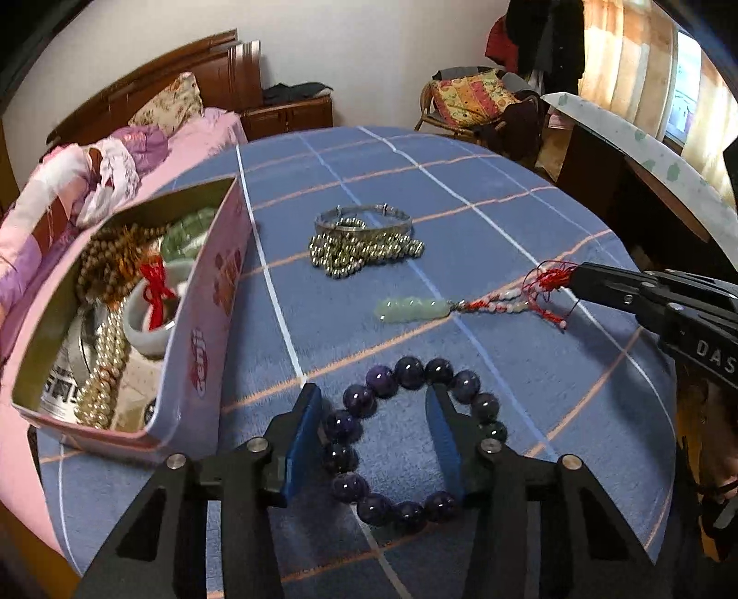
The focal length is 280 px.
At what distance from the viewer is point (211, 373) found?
0.12 meters

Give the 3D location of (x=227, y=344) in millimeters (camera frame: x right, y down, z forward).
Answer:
(-81, 15, 146)

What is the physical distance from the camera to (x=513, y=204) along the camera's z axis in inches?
9.41

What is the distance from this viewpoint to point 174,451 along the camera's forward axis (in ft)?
0.26

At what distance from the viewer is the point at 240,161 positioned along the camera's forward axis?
0.29m

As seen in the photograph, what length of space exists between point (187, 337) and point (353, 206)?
0.583 ft

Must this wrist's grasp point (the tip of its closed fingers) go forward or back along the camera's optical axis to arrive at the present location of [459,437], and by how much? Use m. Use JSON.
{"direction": "back", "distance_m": 0.050}

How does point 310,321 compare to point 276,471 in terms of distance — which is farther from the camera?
point 310,321

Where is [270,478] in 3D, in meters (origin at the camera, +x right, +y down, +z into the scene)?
(-0.028, 0.044, 0.065)

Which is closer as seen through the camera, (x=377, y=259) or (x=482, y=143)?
(x=377, y=259)

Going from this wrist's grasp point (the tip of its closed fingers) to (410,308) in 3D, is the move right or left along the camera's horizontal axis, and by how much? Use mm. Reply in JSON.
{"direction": "right", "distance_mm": 23}

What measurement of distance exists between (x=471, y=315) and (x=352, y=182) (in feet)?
0.59

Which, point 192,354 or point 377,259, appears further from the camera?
point 377,259

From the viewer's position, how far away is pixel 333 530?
0.298 ft

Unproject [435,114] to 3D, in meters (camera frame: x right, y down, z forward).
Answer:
(0.322, -1.037, 1.142)

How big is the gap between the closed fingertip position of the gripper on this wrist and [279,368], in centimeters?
4.8

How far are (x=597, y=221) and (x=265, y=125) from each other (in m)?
1.68

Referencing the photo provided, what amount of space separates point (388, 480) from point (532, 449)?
2.74 inches

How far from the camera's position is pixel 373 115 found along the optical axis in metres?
1.71

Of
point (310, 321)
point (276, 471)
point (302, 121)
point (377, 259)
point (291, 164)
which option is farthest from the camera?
point (302, 121)

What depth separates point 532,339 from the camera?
14.9cm

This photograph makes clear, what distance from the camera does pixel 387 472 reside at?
10.8 centimetres

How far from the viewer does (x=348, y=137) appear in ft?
1.09

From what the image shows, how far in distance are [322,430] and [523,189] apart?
30.4cm

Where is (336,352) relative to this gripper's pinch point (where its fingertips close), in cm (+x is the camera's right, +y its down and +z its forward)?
(-1.8, -1.7, 1.5)

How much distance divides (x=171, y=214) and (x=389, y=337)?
0.21 metres

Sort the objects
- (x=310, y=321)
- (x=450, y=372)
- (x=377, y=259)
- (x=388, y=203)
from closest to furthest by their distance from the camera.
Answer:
(x=450, y=372), (x=310, y=321), (x=377, y=259), (x=388, y=203)
